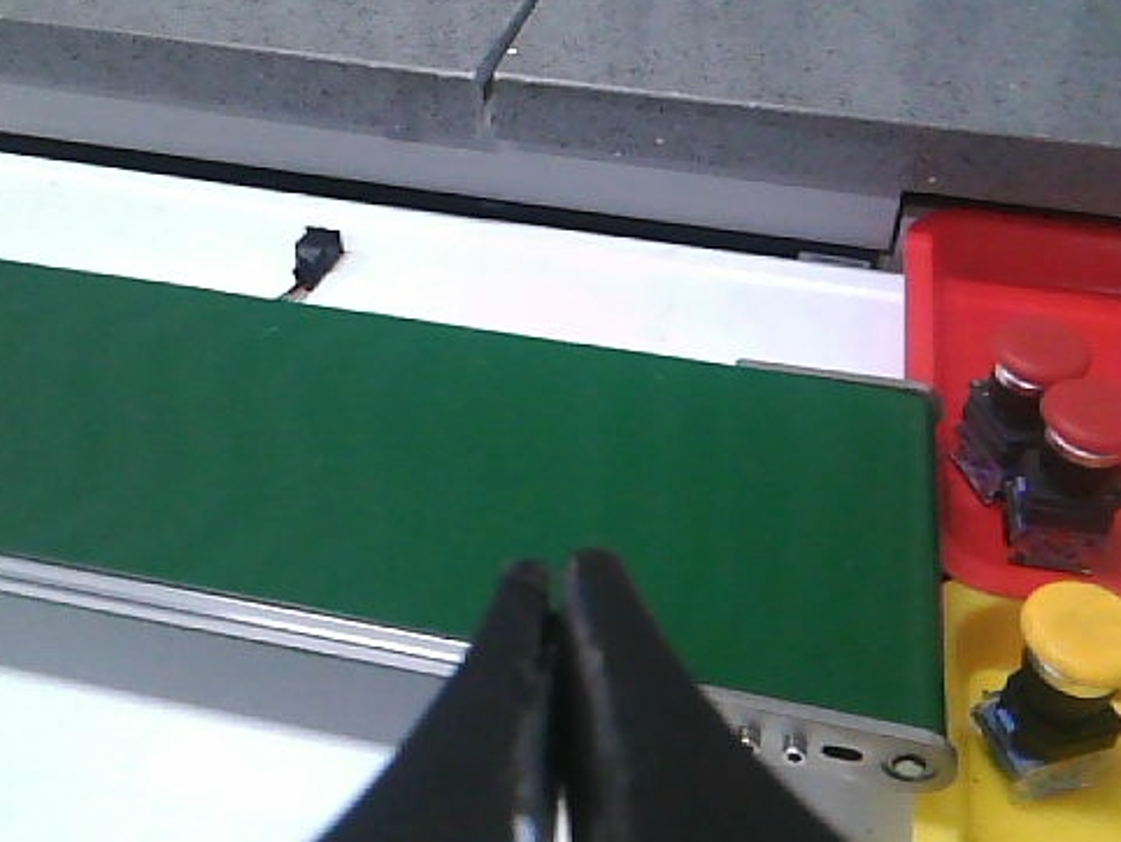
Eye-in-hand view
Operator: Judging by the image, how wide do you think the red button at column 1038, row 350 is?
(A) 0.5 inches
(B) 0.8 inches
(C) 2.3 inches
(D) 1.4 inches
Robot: (D) 1.4 inches
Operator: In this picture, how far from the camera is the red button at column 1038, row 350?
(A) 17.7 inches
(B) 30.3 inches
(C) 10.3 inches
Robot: (A) 17.7 inches
